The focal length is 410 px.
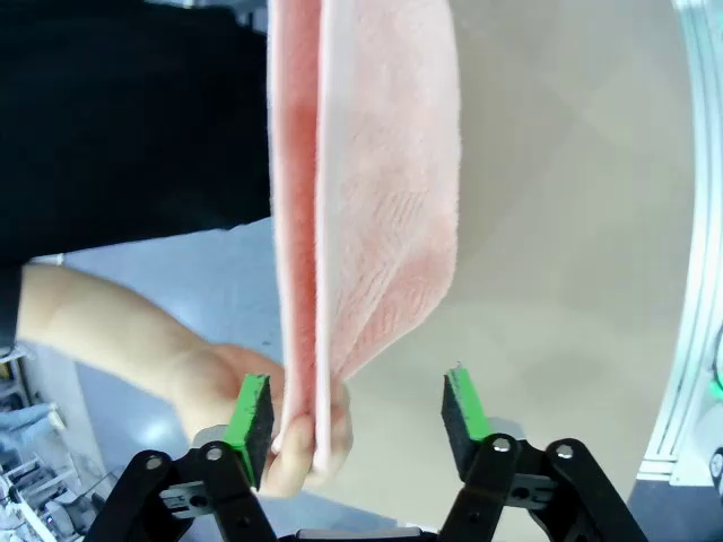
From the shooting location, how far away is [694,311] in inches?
20.40

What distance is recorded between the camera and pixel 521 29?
0.44 meters

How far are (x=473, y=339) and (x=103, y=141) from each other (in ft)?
1.73

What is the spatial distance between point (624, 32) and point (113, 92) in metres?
0.63

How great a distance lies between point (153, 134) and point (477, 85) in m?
0.41

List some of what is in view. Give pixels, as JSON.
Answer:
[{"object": "towel", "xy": [374, 169]}]

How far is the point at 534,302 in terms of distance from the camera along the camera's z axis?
497 millimetres

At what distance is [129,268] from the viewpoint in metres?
2.15

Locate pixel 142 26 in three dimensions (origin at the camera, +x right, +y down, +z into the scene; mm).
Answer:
(-268, -309, 387)

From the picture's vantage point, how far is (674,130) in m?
0.38

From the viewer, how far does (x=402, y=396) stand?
59.7 cm

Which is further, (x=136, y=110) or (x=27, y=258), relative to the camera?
(x=136, y=110)

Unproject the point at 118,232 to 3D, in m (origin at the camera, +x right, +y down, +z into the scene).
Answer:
(-0.308, -0.058, 0.456)

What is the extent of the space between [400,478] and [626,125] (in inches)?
24.52

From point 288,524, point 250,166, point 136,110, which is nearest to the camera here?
point 136,110

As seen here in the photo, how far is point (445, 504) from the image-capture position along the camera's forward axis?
0.60 meters

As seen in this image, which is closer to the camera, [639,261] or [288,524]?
[639,261]

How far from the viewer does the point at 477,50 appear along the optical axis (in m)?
0.46
